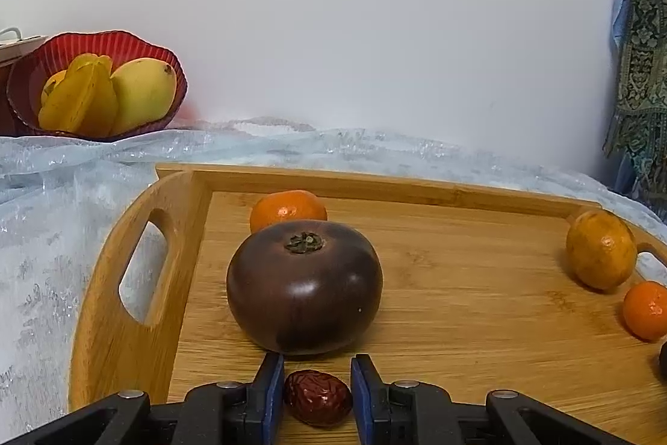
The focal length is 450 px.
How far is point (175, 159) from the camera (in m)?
0.38
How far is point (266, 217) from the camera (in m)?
0.23
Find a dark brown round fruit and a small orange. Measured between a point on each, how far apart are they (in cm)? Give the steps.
Dark brown round fruit: pixel (304, 285), depth ≈ 16.6 cm
Small orange: pixel (648, 303), depth ≈ 21.0 cm
Gap in the image plane ≈ 19.8 cm
Depth gap = 21.0 - 16.6 = 4.4 cm
Straight-line distance = √(gap in the image plane² + depth gap²) = √(19.8² + 4.4²) = 20.3 cm
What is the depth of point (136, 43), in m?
0.50
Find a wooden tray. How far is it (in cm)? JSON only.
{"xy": [481, 309], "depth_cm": 23.0}
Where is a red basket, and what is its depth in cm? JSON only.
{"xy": [29, 73], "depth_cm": 41.1}
